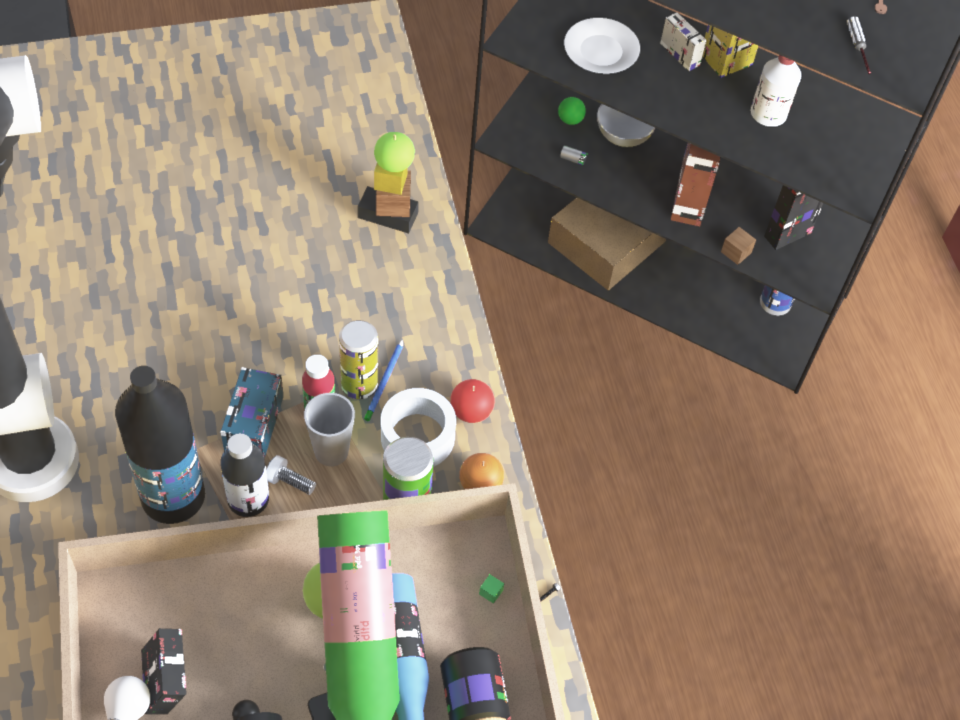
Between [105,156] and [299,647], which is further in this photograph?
[105,156]

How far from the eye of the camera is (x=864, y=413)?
3087 mm

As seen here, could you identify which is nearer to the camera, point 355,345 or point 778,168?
point 355,345

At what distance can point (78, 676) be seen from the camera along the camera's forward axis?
1858 millimetres

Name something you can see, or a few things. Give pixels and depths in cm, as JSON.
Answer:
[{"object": "cup", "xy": [330, 420], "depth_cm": 204.5}]

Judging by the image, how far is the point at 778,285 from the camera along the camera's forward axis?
2.887m

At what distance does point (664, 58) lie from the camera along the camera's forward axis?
110.26 inches

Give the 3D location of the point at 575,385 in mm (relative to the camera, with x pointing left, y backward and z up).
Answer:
(-200, -3081, -53)

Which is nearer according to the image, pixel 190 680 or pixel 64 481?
pixel 190 680

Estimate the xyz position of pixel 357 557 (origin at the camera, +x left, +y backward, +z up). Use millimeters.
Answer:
(149, -1785, -240)

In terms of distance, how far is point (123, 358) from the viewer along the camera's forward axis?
2.132 metres

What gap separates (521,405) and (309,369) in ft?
3.619

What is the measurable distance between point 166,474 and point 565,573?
1.155 metres

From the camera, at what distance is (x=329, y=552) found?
1.795 m

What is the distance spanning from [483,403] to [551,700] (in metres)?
0.444

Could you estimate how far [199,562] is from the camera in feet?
6.450

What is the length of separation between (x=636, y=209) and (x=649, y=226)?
48 millimetres

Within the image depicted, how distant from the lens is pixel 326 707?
186.2 cm
